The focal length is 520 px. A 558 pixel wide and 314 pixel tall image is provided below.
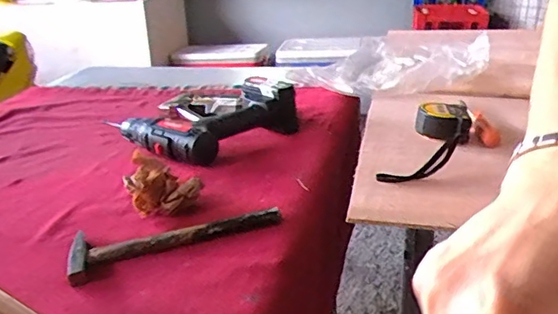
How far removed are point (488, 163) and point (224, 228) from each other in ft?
1.045

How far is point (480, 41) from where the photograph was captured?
3.398 ft

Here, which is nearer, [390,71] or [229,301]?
[229,301]

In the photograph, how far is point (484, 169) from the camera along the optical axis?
59.8cm

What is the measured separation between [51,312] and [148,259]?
0.092 meters

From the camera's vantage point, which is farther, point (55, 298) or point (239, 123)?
point (239, 123)

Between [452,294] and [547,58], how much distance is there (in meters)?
0.199

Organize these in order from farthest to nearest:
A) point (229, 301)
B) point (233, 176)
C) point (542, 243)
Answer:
point (233, 176), point (229, 301), point (542, 243)

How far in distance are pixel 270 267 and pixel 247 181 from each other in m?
0.198

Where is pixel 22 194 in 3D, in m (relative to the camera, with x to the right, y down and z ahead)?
(-0.324, 0.048, 0.656)

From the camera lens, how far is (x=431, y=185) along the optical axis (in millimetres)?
563

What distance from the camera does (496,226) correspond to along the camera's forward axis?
0.773 feet

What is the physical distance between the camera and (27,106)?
1007 millimetres

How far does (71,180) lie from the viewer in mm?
681

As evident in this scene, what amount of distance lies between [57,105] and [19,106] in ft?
0.226

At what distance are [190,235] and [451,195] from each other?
0.271 m

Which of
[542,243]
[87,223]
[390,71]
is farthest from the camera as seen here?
[390,71]

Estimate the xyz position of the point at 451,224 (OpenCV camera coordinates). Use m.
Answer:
(0.164, 0.064, 0.494)

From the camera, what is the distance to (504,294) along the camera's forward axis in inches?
7.91

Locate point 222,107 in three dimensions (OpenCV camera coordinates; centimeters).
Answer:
(-9.5, -8.3, 87.4)

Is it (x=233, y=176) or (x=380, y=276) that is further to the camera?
(x=380, y=276)

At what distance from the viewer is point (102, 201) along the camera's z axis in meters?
0.619

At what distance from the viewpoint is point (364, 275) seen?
64.87 inches
